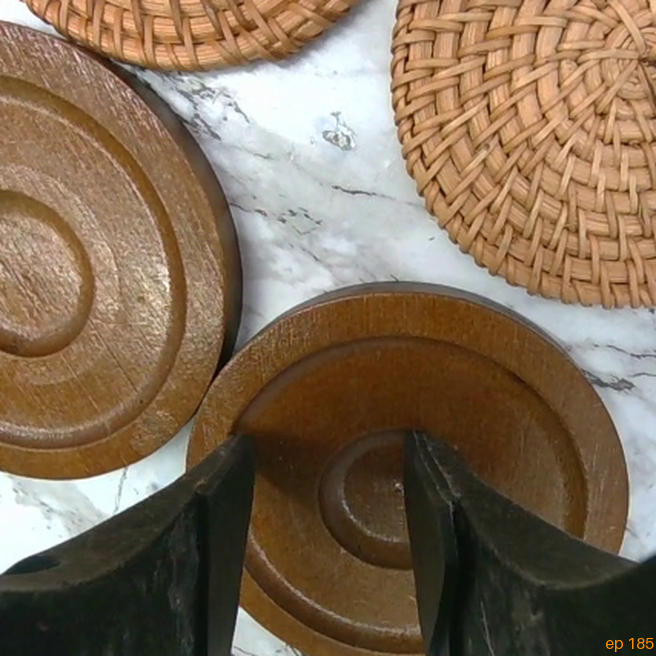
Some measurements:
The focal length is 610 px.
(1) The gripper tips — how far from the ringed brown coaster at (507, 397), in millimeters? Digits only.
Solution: 44
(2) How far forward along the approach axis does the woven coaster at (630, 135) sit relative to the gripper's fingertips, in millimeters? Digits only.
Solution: 32
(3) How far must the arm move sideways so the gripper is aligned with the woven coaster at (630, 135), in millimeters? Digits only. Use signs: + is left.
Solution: -63
